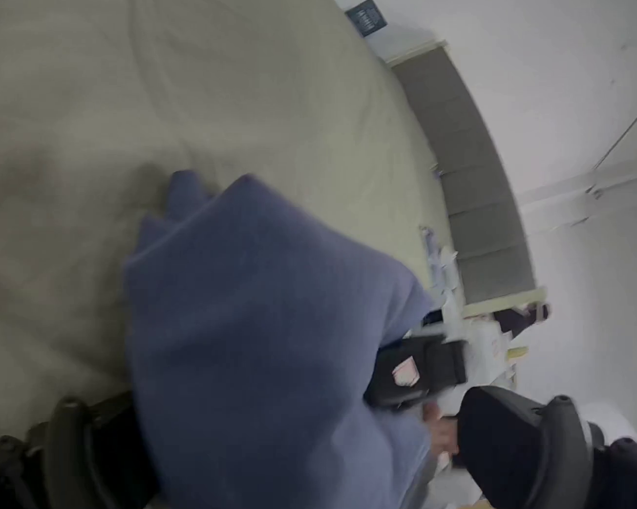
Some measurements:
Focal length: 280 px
### How far is it from the surface at x=375, y=40 over to the surface at x=483, y=235? Roughly is fine. Tell me briefly.
Straight line: 994 mm.

### Compute the norm of the vector from the surface at x=449, y=127 to the surface at x=502, y=249. Roughly is fine. Tell me briefly.
I get 526 mm.

### Quick sanity check: the surface at x=433, y=32 more than 570 mm out from the camera?
Yes

### Along the viewing direction, how far away is the surface at x=375, y=40? Roughly is fine. Tell me briefly.
Estimated at 1026 mm.

### What's farther from the viewpoint: the surface at x=502, y=249 or the surface at x=535, y=82? Tell me briefly.
The surface at x=535, y=82 is deeper.

### Straight-line distance, the surface at x=433, y=32 to the surface at x=520, y=72? Roughly is fine. Tell me briefly.
Estimated: 703 mm.

### Let me know the depth of the surface at x=520, y=72. Roughly is fine. Tell me briefly.
About 1139 mm.

